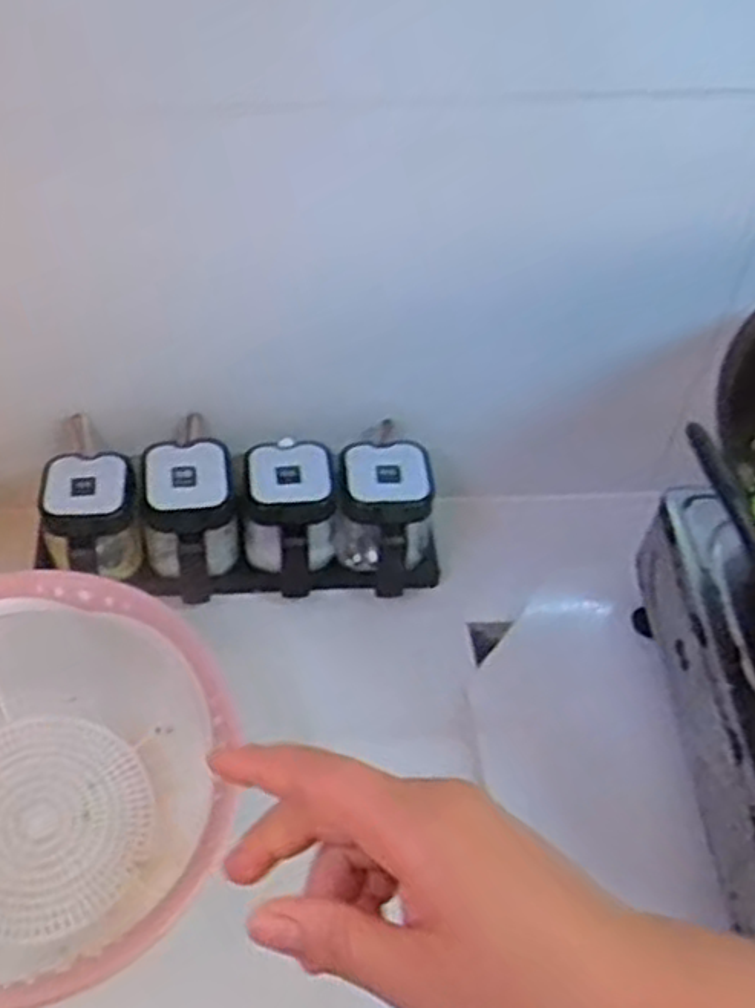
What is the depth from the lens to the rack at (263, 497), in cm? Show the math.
Edge pixels: (36, 512), (435, 502)
Real span parallel to the image plane ≈ 32.5 cm
Apparent span = sqrt((435 - 36)^2 + (512 - 502)^2) = 399 px
Focal length ≈ 1000 px
Depth = focal length * real span / apparent span = 1000 * 32.5 / 399 = 81.5 cm
